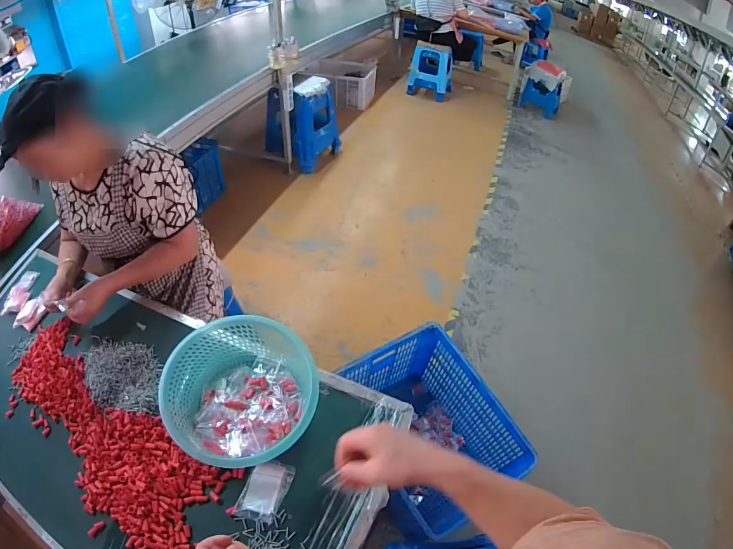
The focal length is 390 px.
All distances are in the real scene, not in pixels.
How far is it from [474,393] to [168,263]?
1.025 metres

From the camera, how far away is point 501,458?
1203 mm

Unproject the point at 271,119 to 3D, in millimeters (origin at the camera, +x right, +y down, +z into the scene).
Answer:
(-554, -955, 2201)

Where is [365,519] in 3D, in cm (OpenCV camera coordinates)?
(0.6, 40.5, 55.9)

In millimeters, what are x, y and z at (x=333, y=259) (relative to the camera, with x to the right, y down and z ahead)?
(-167, -78, 1968)

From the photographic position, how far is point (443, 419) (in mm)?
1443

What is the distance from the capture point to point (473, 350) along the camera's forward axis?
1702 millimetres

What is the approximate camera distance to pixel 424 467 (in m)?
0.376

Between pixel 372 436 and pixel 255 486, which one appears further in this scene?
pixel 255 486

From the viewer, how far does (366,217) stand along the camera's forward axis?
7.087ft

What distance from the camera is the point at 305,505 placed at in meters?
0.567

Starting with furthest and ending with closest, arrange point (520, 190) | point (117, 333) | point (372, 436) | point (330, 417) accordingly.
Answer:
1. point (520, 190)
2. point (117, 333)
3. point (330, 417)
4. point (372, 436)

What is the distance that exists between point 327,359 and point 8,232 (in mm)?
1372

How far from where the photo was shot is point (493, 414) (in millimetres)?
1192

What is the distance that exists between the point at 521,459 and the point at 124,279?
1.264 m

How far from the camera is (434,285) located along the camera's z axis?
1909 millimetres

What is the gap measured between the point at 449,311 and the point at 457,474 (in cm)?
146.5

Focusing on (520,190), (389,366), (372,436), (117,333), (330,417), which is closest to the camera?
(372,436)

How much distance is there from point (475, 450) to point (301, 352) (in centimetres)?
102.8

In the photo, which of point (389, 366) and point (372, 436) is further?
point (389, 366)

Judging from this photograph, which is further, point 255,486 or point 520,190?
point 520,190

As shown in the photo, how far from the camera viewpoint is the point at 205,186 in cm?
204.7

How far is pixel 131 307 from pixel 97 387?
0.714 feet
